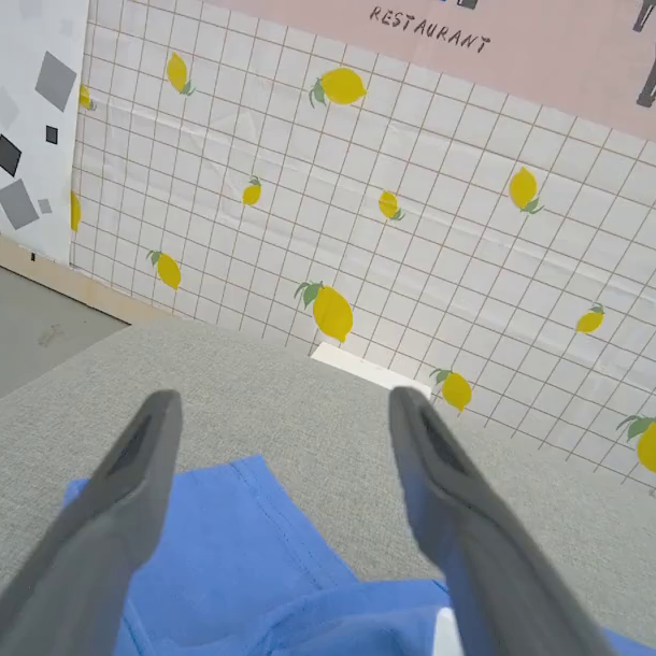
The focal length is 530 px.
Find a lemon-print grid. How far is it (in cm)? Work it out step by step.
Position in the image: (438, 214)
Opposite edges: (398, 370), (500, 94)
Apparent size = sqrt((500 - 398)^2 + (370 - 94)^2) = 294 px
Actual size: about 45.1 cm
Depth = focal length * actual size / apparent size = 530 * 45.1 / 294 = 81.3 cm
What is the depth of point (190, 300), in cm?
105.2
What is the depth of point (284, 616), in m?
0.217
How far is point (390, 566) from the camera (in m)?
0.268
